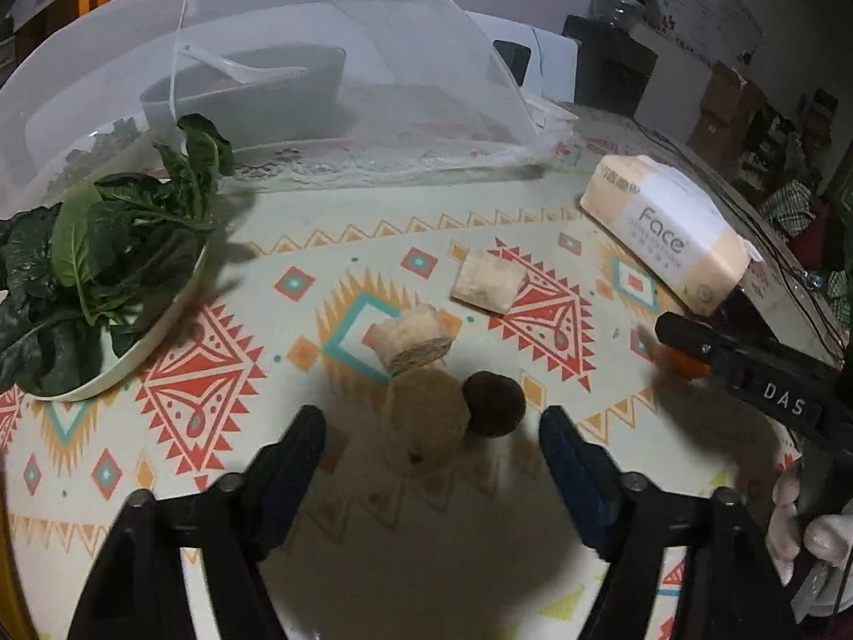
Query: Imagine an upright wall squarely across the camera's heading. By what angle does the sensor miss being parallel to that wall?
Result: 53°.
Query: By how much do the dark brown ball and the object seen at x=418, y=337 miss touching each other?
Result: 15 mm.
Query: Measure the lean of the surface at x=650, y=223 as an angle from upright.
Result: 2°.
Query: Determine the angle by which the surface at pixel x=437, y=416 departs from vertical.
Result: 84°.
